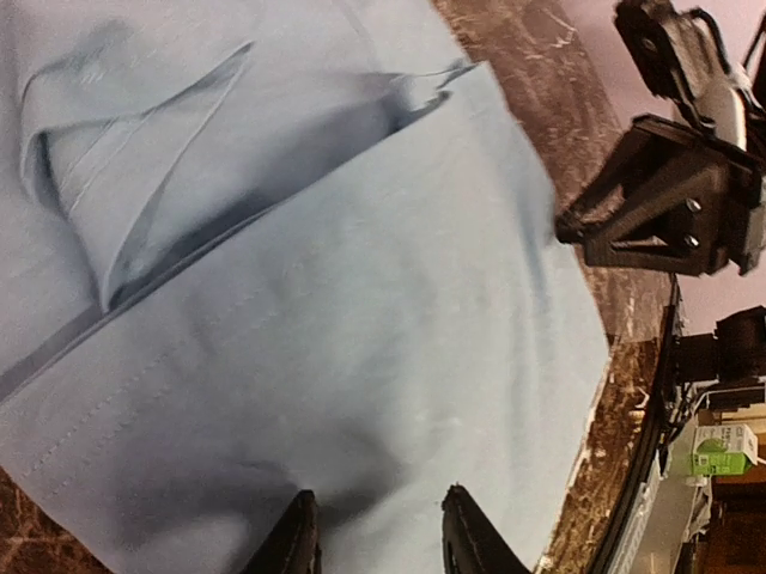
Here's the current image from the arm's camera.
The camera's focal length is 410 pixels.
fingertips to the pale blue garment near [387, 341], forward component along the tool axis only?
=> About 4.5 centimeters
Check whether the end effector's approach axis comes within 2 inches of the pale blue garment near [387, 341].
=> Yes
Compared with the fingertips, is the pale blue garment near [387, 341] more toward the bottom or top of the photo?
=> Top
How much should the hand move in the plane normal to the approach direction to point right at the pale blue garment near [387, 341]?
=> Right by 0.2 centimeters / up by 2.1 centimeters
